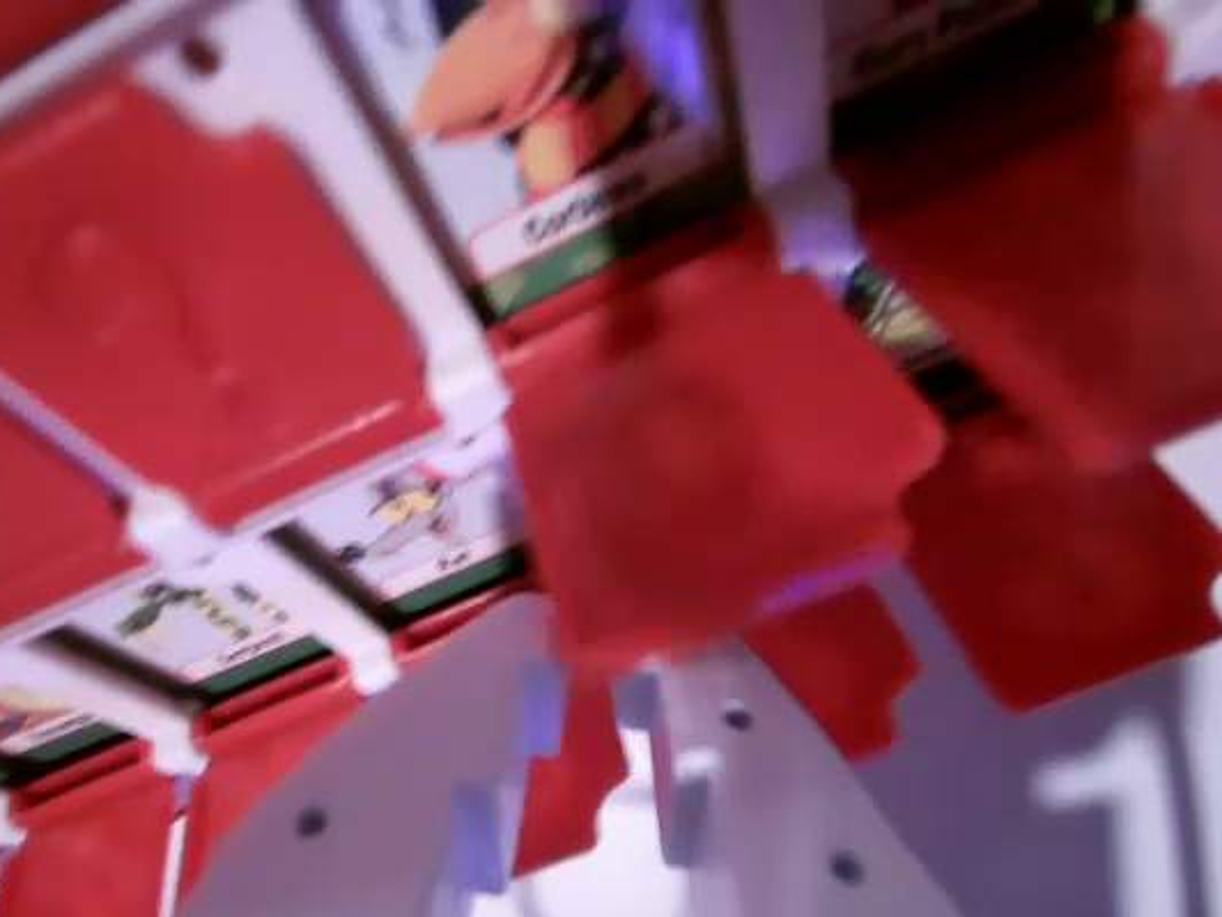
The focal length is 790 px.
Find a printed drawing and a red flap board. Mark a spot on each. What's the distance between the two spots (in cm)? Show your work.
Printed drawing: pixel (536, 79), depth ≈ 5.9 cm
Red flap board: pixel (159, 274), depth ≈ 5.6 cm
Difference in the image plane ≈ 3.1 cm
Depth difference = 5.9 − 5.6 = 0.3 cm
Straight-line distance = √(difference in the image plane² + depth difference²) = √(3.1² + 0.3²) = 3.1 cm
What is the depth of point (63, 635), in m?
0.096
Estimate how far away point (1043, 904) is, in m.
0.124
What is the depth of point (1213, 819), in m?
0.119
